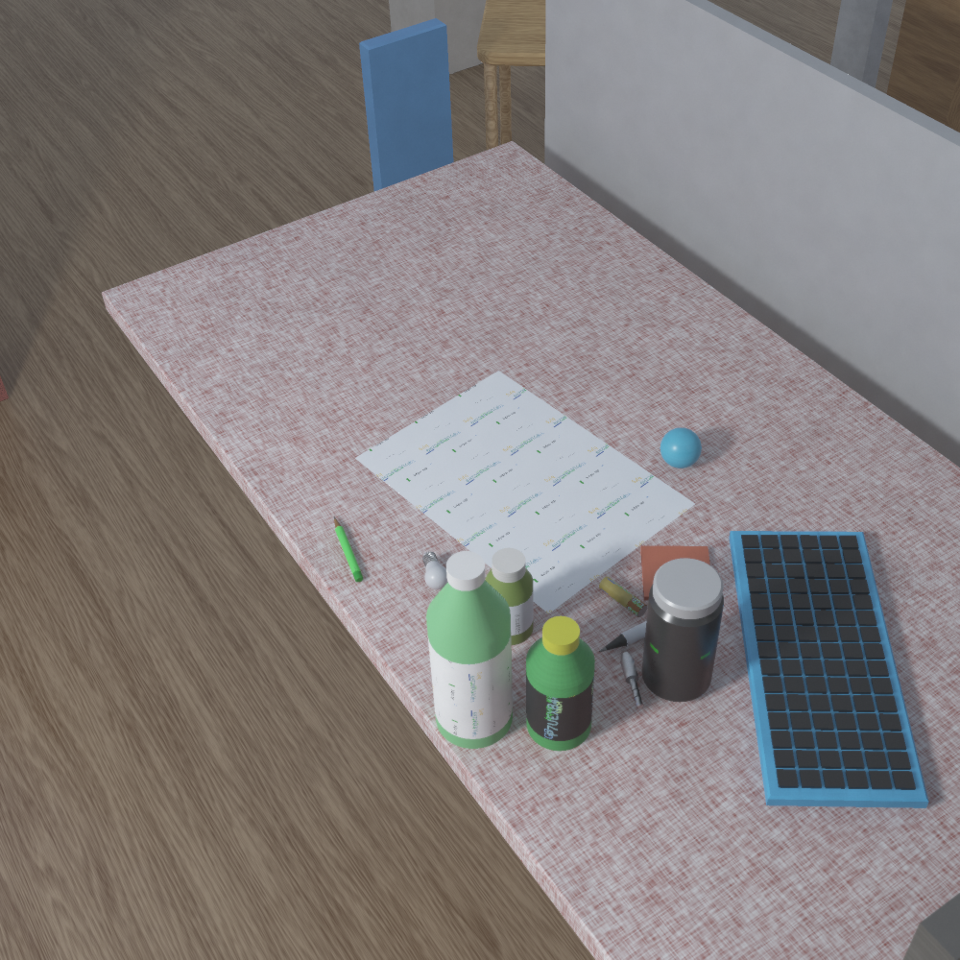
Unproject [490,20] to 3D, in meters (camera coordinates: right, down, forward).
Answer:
(0.022, -1.022, 2.823)

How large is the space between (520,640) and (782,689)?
239 millimetres

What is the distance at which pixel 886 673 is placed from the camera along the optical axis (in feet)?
3.676

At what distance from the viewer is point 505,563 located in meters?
1.124

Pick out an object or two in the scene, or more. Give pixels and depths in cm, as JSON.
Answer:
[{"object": "battery", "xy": [623, 596], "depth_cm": 119.7}]

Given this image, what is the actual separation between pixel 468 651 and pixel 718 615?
0.214 metres

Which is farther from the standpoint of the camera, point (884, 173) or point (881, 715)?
point (884, 173)

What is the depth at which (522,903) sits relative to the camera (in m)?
1.823

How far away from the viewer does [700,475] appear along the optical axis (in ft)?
4.356

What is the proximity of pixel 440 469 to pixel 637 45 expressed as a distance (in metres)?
0.640

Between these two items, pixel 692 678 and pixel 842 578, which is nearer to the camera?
pixel 692 678

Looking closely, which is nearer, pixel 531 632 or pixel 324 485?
pixel 531 632

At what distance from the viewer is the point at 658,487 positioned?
131.7 centimetres

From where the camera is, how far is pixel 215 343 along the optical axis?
151.2 centimetres

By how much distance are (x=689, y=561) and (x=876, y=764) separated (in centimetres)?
22.8

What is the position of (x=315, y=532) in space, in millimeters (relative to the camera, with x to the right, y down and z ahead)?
(-167, 53, 1287)

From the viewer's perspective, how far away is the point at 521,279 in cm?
158.4

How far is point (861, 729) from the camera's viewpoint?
1080mm
